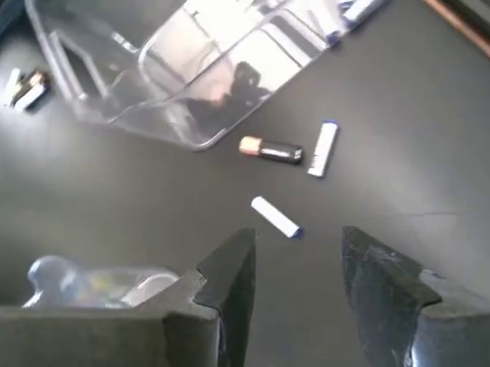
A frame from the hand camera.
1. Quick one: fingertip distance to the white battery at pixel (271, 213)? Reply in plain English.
Roughly 14.5 cm.
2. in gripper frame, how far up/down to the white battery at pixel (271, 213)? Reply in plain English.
You'd move 5.4 cm down.
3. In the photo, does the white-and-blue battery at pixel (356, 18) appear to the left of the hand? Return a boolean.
False
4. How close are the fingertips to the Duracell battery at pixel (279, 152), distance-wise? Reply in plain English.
I estimate 15.7 cm.
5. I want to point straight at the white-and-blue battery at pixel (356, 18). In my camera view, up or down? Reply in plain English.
Direction: up.
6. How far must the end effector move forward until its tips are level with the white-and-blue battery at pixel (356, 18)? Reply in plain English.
Roughly 19.4 cm ahead of the tips.
